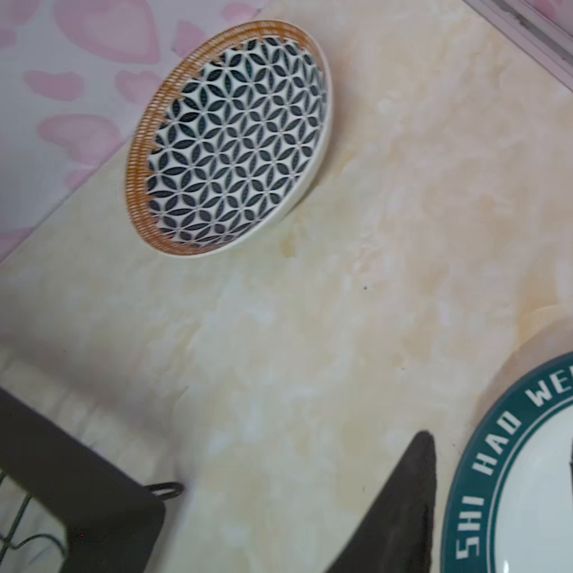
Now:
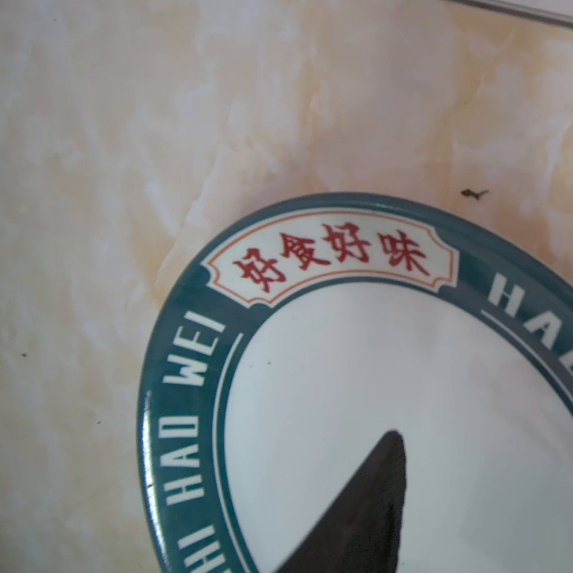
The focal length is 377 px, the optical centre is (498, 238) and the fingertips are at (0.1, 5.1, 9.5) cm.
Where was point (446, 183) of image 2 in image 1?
out of view
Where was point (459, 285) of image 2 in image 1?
out of view
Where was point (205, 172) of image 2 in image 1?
out of view
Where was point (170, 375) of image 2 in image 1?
[530, 390]
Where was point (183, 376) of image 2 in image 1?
[535, 395]
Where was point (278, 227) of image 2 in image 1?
out of view
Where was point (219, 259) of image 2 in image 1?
out of view
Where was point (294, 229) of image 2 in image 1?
out of view
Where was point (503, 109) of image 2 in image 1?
out of view
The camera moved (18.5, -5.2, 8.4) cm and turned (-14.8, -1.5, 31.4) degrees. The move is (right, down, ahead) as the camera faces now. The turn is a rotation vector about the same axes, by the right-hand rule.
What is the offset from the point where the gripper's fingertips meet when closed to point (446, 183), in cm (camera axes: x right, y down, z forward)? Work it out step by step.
Same point in image 1: out of view, so can't triangulate
Estimated depth ≈ 12.1 cm
Right of the camera ≈ -1.7 cm
Down from the camera ≈ -1.6 cm
From the fingertips = (right, down, depth) - fingertips = (-1.7, -1.6, 12.1) - (0.1, 5.1, 9.5) = (-1.8, -6.7, 2.6) cm
Would the fingertips close on that exact spot? no
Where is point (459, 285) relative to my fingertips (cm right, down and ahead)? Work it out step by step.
Same point in image 1: out of view, so can't triangulate
Estimated depth ≈ 11.3 cm
Right of the camera = (x - centre x) * depth / focal length = (459 - 498) * 11.3 / 377 = -1.2 cm
Down from the camera = (y - centre y) * depth / focal length = (285 - 238) * 11.3 / 377 = 1.4 cm
From the fingertips = (right, down, depth) - fingertips = (-1.2, 1.4, 11.3) - (0.1, 5.1, 9.5) = (-1.3, -3.7, 1.8) cm
Would the fingertips close on that exact spot? no
